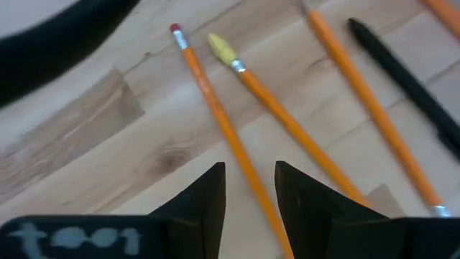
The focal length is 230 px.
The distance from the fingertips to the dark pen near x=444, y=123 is fifteen centimetres.
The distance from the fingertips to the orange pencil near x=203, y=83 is eight centimetres.
